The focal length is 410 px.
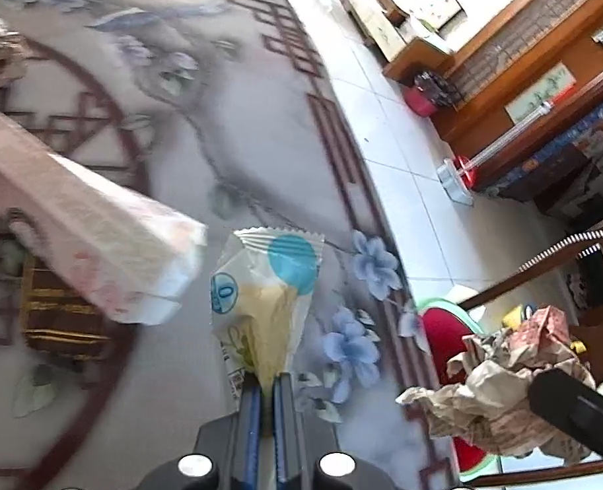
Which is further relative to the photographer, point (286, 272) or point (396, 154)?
point (396, 154)

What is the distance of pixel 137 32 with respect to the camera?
352 mm

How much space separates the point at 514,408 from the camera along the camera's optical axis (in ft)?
0.417

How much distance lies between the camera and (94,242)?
0.168 m

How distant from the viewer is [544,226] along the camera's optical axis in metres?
2.880

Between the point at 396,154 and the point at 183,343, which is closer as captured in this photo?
the point at 183,343

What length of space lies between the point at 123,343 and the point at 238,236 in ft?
0.443

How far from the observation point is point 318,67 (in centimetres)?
49.0

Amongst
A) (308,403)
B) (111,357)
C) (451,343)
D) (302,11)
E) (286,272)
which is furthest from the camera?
(302,11)

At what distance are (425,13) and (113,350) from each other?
3165 millimetres

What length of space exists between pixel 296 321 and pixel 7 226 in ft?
0.659

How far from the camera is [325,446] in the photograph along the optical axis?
86 mm

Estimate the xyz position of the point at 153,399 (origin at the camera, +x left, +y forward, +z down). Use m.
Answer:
(0.084, 0.209, 0.087)

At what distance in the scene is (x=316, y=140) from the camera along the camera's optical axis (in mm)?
405

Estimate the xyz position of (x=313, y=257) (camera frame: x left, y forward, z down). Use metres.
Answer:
(-0.004, 0.136, 0.004)

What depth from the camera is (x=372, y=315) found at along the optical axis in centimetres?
33.1

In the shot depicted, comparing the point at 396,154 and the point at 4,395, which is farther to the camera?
the point at 396,154

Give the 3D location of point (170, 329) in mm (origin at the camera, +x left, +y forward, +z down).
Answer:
(80, 235, 51)

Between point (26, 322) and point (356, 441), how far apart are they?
22.9cm

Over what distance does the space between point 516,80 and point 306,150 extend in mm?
2214

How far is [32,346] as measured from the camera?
177 mm

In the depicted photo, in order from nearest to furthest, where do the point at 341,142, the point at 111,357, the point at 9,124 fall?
the point at 9,124, the point at 111,357, the point at 341,142

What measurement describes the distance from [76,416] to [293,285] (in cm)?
15.2
